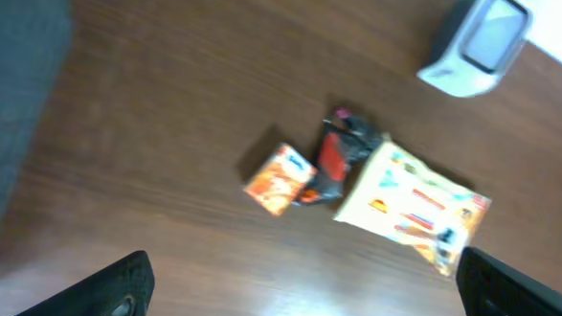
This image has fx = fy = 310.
[INFO] tool tip to the packet near (x=412, y=209) along axis: 28.3 cm.
[INFO] the packet near (x=412, y=209) offset from gripper (L/R): 14.5 cm right.
